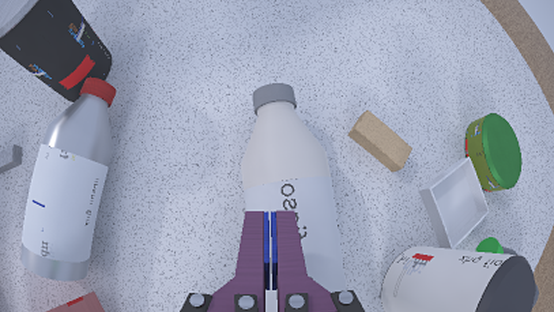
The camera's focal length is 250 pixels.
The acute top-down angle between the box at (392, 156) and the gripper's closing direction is 38 deg.
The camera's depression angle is 75 deg.
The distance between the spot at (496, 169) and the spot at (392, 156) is 5 inches.
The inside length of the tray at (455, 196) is 3 inches.
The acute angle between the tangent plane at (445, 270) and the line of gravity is 0 deg.
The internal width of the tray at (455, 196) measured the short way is 2 inches.
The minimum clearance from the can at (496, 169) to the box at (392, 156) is 3 inches.
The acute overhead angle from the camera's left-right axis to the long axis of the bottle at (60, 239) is 78 deg.
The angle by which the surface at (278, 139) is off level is 28 deg.
